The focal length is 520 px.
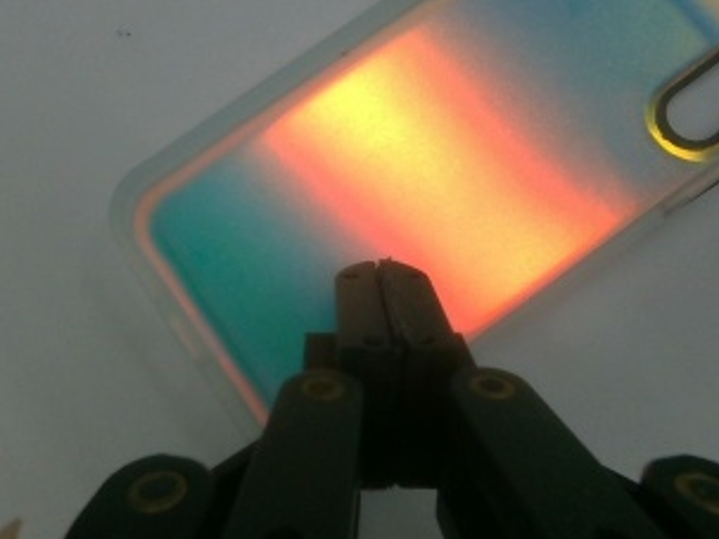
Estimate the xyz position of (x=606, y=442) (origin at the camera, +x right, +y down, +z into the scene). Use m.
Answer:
(0.055, 0.038, 0.117)

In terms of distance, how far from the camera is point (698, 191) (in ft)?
0.401

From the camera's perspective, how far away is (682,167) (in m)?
0.123

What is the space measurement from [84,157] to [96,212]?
14mm

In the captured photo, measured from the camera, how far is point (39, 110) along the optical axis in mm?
121

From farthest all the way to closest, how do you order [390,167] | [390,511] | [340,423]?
[390,167] > [390,511] > [340,423]

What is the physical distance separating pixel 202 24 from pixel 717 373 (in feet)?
0.474

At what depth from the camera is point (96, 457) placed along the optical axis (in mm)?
115

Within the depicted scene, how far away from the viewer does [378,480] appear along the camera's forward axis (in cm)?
7.4

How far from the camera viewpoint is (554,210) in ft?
0.397

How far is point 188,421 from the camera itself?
0.379ft

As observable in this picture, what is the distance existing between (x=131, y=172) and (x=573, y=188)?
0.340 feet

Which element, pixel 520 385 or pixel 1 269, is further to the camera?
pixel 1 269

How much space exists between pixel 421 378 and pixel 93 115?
0.102 m

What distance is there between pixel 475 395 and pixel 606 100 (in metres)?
0.090

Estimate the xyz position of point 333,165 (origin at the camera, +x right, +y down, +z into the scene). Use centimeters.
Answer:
(-0.6, -2.4, 12.1)

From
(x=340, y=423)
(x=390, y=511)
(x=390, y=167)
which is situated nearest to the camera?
(x=340, y=423)

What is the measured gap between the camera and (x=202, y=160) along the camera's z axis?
0.121 m

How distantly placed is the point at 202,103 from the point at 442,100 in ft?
0.188

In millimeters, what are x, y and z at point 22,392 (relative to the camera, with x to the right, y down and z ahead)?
(-79, 29, 115)

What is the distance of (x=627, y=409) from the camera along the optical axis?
11.8cm

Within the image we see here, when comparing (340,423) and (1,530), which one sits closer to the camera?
(340,423)
